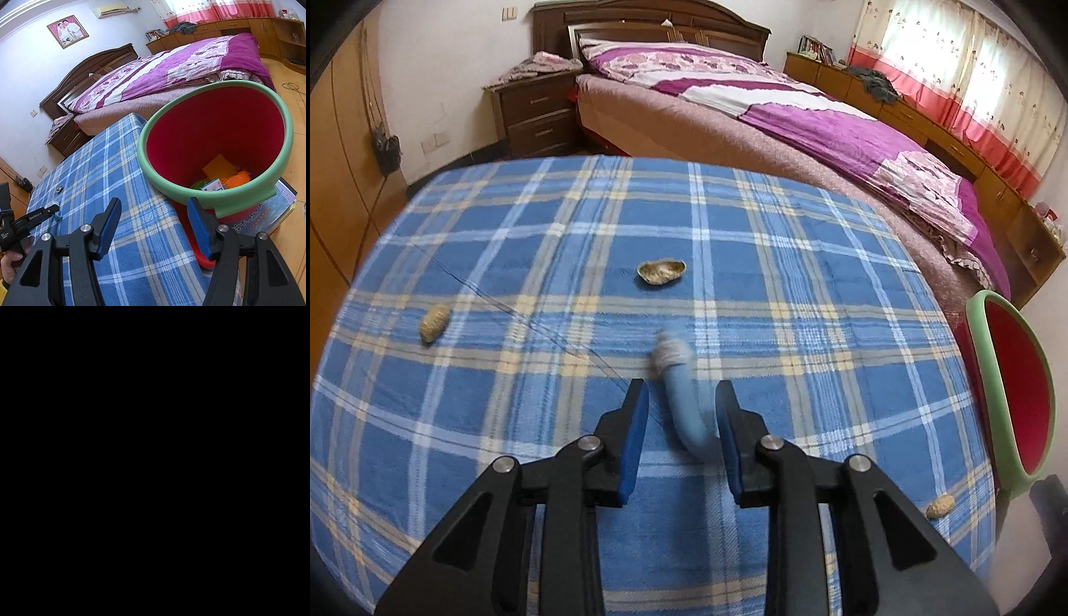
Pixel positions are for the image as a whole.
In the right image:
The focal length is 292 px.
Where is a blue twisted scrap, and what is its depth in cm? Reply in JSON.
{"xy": [686, 402], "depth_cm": 12.3}
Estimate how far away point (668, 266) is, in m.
0.18
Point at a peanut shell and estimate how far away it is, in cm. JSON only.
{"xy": [660, 271], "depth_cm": 17.4}
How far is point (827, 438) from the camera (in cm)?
12.9
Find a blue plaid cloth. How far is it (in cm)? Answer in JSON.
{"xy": [524, 227], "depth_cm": 18.9}
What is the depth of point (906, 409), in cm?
14.3
